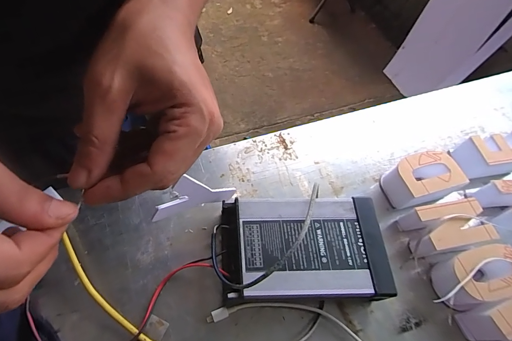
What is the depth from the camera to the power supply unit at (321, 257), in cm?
36.6
